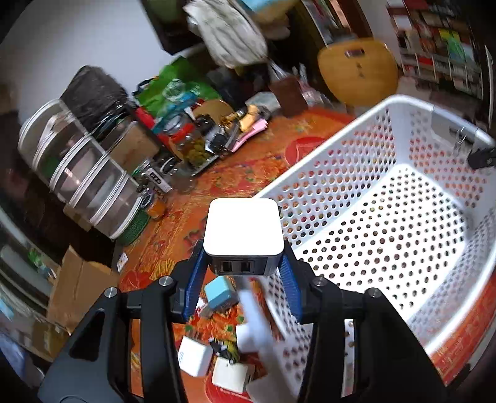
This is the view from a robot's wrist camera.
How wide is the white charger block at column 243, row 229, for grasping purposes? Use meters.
Roughly 0.05 m.

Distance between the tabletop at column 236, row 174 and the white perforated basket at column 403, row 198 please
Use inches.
Roughly 16 in.

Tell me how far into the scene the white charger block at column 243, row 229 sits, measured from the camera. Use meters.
Roughly 0.11 m.

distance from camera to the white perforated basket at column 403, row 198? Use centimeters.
Roughly 21 cm.

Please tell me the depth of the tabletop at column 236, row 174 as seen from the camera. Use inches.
Roughly 20 in.

